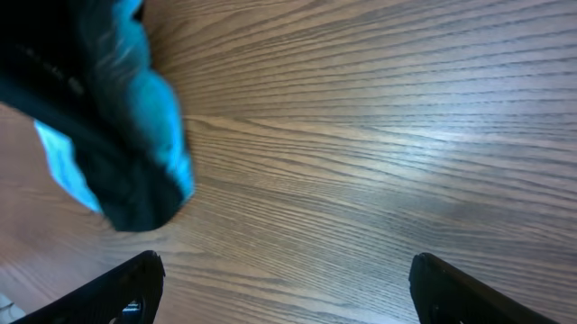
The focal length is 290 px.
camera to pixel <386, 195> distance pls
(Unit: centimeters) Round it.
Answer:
25 cm.
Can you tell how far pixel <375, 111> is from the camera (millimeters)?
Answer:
257 mm.
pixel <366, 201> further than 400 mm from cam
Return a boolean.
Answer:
False
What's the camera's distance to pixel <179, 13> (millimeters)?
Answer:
373 mm.
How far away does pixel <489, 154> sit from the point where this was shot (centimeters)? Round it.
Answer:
22 cm.
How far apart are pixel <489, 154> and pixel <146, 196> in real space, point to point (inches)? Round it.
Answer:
14 in.
